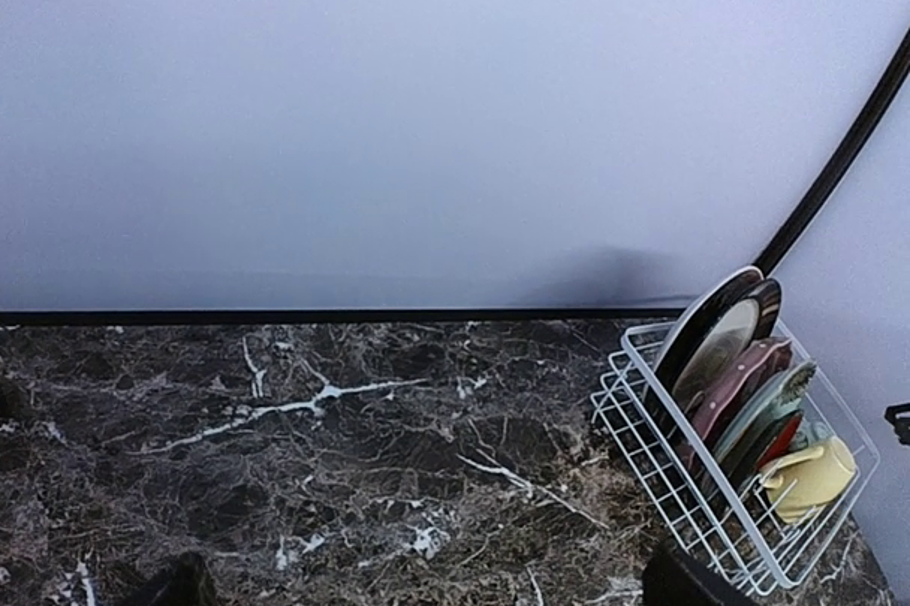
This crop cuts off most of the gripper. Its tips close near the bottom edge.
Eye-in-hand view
Question: Compared with the jaws, is the rack seen at (762, 540) on the left or the right?
Answer: right

Question: After a 4 inches push forward along its pointing axis, is the end effector still shy of the rack seen at (762, 540)?
Answer: yes

